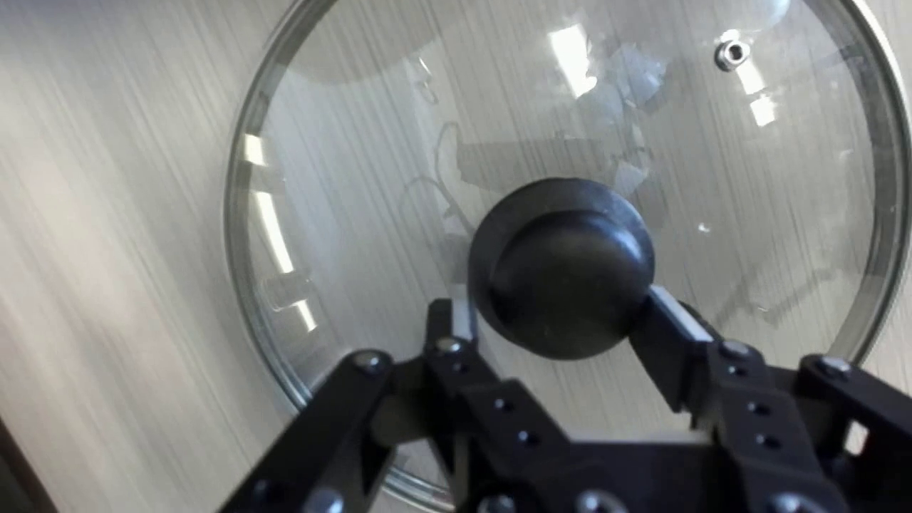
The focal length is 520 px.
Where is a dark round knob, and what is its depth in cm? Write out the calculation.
Pixel: (561, 258)
Edge pixels: (479, 226), (642, 304)
Size in pixels = √((642 − 479)² + (304 − 226)²) = 181 px
Physical size ≈ 5.5 cm
Distance from the camera = focal length × physical size / size in pixels = 520 × 5.5 / 181 = 15.8 cm
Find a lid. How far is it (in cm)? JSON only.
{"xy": [720, 104], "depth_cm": 18.6}
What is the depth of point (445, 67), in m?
0.191
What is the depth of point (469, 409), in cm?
9.8
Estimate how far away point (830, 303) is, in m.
0.201
